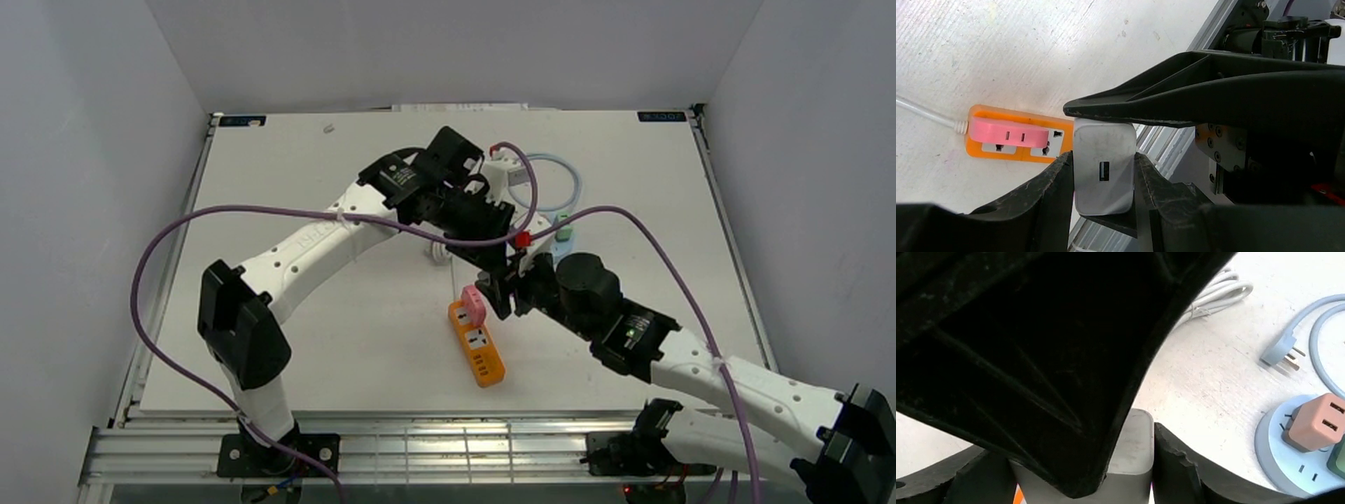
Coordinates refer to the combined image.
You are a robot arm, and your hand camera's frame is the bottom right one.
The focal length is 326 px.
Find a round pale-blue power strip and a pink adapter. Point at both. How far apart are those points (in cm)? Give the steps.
Round pale-blue power strip: at (1298, 467), depth: about 29.2 cm
Pink adapter: at (1318, 422), depth: about 26.1 cm
Difference in the image plane: about 4.4 cm
Depth difference = 29.2 - 26.1 = 3.1 cm
Straight-line distance = sqrt(difference in the image plane^2 + depth difference^2) = sqrt(4.4^2 + 3.1^2) = 5.4 cm
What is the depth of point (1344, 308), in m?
0.390
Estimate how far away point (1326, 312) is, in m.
0.386
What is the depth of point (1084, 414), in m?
0.087
